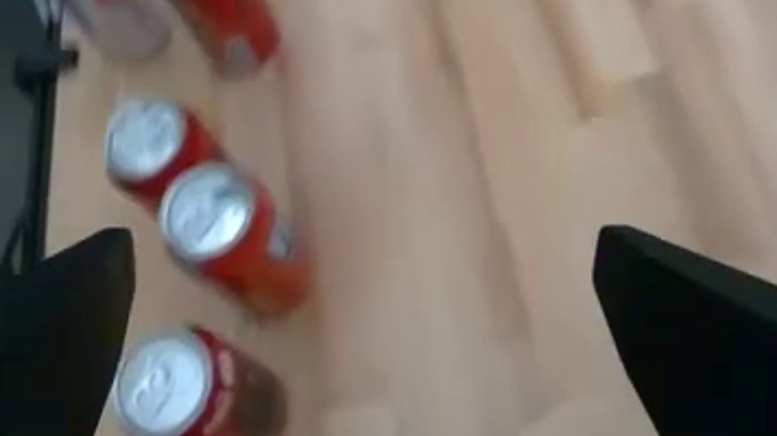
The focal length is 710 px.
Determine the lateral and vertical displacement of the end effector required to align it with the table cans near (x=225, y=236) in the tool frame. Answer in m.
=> left by 0.053 / down by 0.128
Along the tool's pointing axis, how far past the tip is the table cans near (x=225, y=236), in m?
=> 0.235
